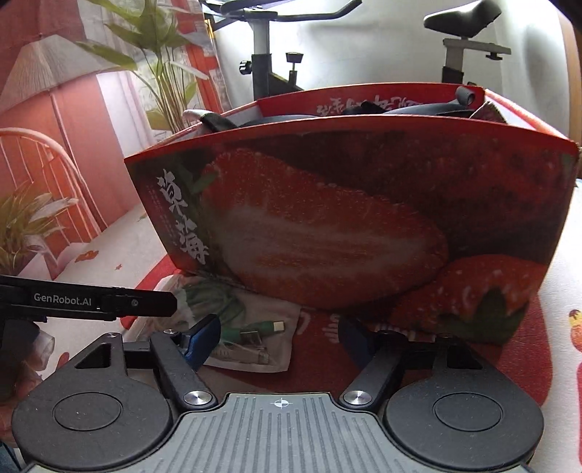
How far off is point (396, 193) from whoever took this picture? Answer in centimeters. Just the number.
10.6

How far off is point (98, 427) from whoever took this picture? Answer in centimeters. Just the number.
4.2

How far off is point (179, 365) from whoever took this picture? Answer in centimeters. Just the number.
7.6

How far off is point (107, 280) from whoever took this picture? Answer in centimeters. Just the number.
30.4

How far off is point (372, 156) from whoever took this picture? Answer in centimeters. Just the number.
10.2

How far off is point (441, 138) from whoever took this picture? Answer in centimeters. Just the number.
8.1

